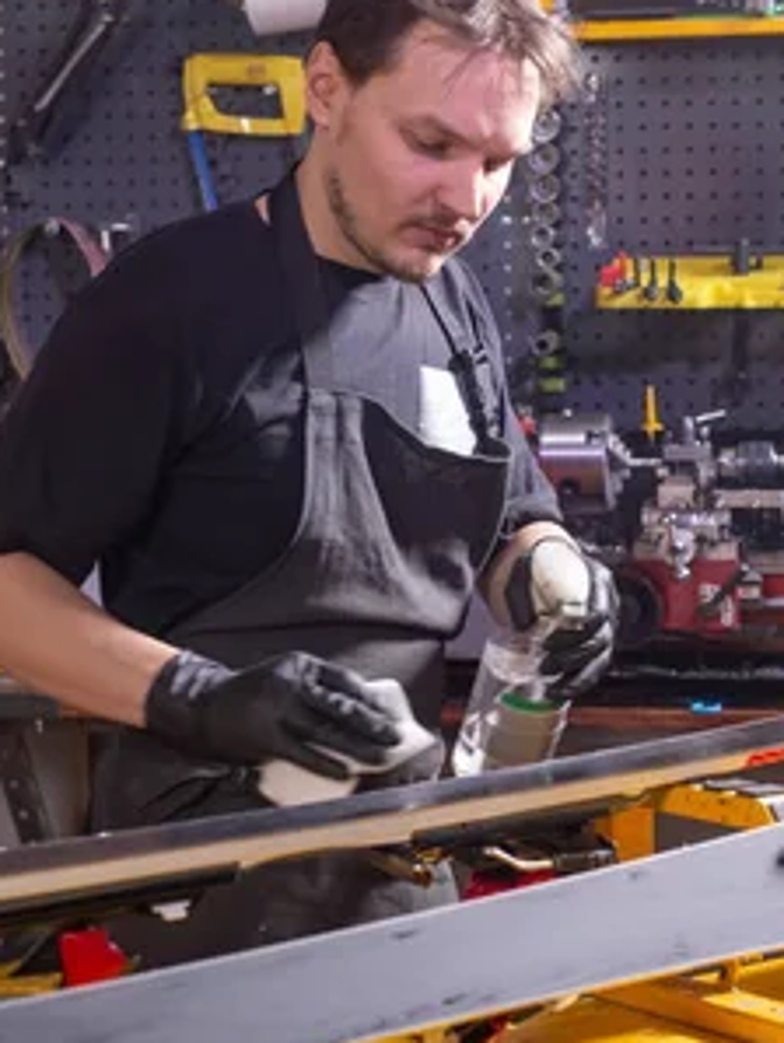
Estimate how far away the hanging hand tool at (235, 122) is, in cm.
334.6
